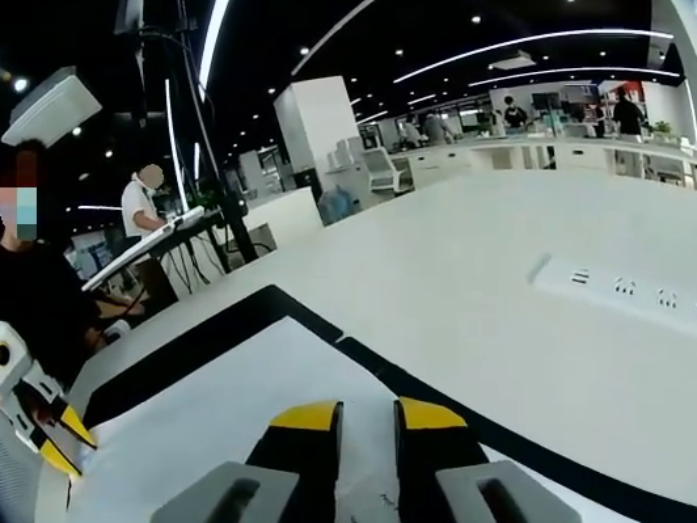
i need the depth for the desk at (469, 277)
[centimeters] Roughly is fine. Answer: Roughly 22 centimeters.
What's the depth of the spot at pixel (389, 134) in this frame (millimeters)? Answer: Roughly 4912 millimeters.
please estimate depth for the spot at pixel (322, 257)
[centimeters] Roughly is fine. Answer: Roughly 39 centimeters.
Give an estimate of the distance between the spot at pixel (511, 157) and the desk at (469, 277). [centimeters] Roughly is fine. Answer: Roughly 292 centimeters.
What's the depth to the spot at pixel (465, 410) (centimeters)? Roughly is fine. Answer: Roughly 11 centimeters.
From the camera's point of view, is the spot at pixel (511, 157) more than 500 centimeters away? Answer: No.
